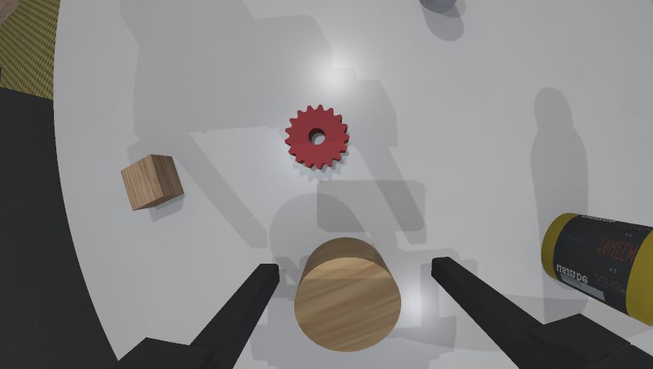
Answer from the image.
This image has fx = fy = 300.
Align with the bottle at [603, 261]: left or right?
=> Right.
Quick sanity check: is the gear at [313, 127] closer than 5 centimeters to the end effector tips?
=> No.
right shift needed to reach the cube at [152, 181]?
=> No.
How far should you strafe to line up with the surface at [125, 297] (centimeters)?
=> 17.4 centimeters to the left.
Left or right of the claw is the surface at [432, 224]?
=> Right.
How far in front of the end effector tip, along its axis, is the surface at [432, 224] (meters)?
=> Around 0.023 meters.
